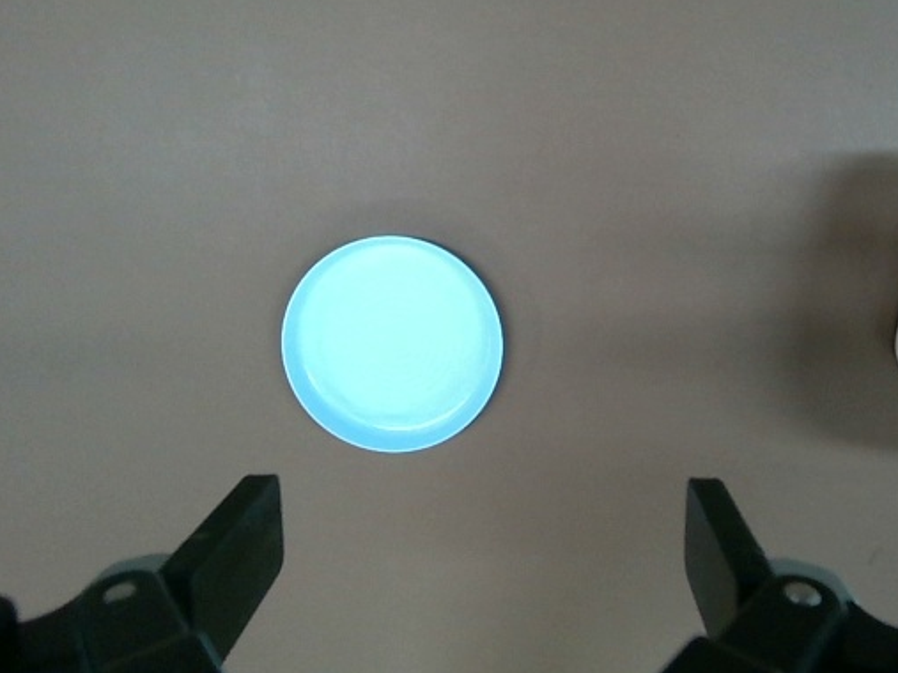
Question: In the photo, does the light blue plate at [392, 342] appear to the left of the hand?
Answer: yes

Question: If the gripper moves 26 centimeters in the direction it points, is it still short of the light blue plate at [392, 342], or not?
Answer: yes

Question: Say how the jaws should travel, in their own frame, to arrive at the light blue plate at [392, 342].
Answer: left 10.6 centimeters, down 4.9 centimeters, forward 42.6 centimeters

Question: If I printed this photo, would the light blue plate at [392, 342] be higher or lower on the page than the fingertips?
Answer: higher

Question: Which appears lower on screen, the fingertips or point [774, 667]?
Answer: point [774, 667]

